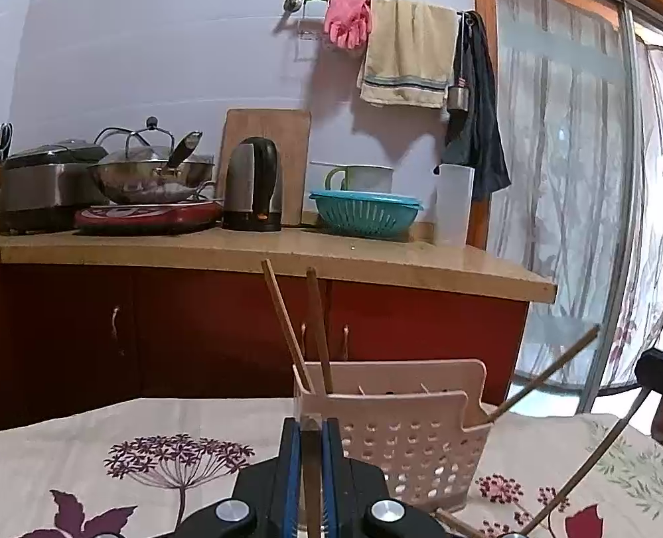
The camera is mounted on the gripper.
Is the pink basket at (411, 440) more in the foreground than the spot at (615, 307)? yes
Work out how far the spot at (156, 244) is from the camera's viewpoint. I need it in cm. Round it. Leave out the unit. 68
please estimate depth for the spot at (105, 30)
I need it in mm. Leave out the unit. 1101
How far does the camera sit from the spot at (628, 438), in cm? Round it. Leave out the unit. 48
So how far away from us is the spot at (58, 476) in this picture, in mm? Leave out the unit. 314
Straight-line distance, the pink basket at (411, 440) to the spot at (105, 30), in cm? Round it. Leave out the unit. 153
